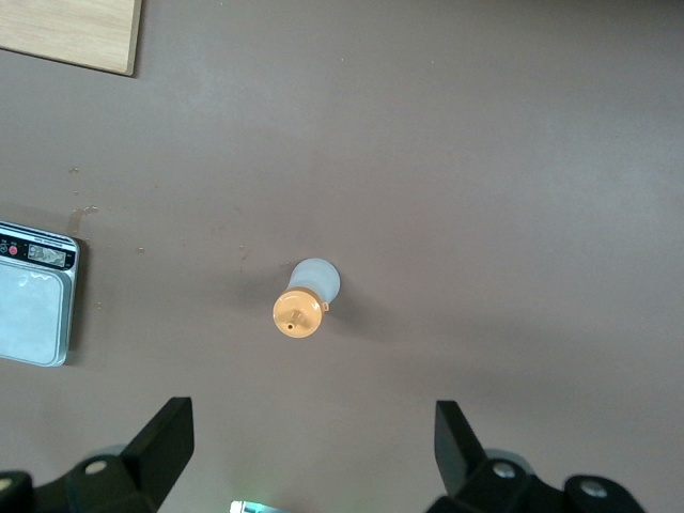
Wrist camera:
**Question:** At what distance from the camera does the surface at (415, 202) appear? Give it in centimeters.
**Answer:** About 57.0 centimeters

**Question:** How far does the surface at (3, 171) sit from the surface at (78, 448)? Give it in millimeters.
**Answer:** About 447 millimeters

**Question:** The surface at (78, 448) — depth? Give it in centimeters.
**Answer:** About 66.8 centimeters

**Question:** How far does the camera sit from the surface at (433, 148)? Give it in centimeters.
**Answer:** About 55.7 centimeters

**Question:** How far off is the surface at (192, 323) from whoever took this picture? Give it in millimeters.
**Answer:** About 620 millimeters

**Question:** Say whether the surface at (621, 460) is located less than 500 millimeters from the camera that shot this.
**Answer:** No

